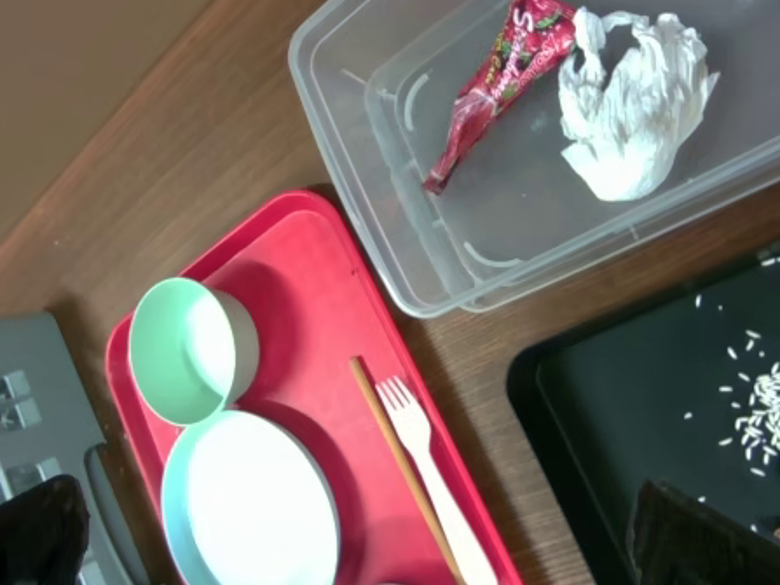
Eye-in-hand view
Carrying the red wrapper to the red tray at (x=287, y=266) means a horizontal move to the left in the frame.
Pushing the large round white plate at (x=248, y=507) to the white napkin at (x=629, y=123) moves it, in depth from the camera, closer
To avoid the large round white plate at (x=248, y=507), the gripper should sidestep right.
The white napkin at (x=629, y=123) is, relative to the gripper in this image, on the right.
